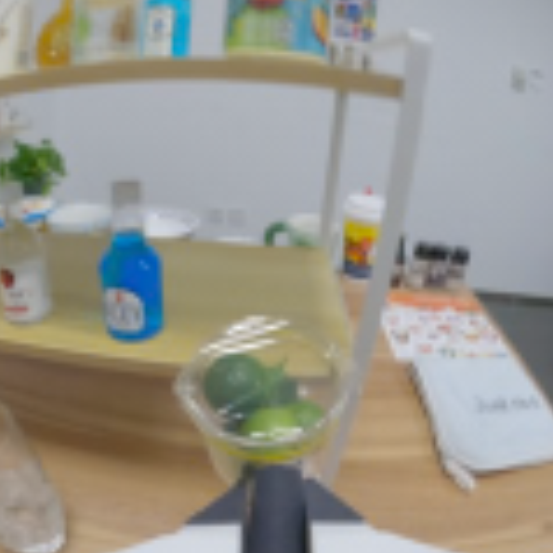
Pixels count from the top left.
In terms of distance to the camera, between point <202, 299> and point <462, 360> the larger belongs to point <462, 360>.
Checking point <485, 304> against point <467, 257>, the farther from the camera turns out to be point <485, 304>.
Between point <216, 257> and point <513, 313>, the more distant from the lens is point <513, 313>.
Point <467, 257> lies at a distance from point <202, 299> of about 0.55 m.
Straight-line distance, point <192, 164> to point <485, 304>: 1.88 m.
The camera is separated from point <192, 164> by 1.98 m.
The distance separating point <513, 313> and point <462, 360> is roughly 2.09 m.
